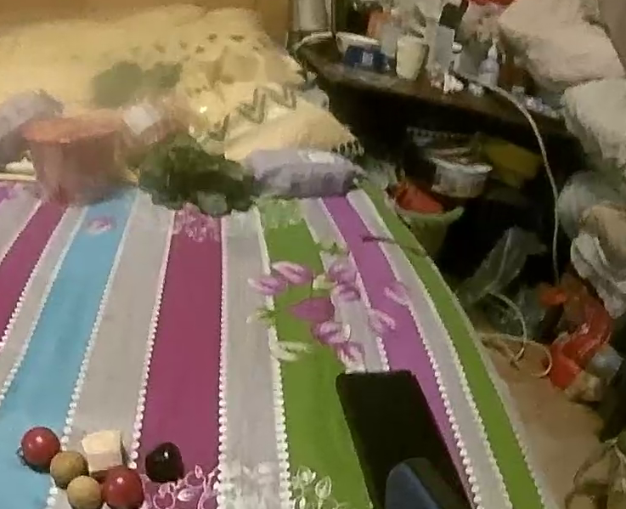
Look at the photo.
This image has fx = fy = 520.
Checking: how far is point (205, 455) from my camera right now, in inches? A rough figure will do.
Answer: It's roughly 14 inches from the lens.
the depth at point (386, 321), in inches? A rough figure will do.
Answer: About 21 inches from the camera.
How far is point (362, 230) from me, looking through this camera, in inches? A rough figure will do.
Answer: Roughly 28 inches.
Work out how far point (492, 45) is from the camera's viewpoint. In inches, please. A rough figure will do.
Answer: It's 57 inches away.
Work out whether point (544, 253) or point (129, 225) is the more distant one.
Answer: Point (544, 253) is deeper.
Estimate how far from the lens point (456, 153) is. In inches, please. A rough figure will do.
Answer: Point (456, 153) sits about 53 inches away.
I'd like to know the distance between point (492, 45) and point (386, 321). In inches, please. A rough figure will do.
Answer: The distance is about 50 inches.
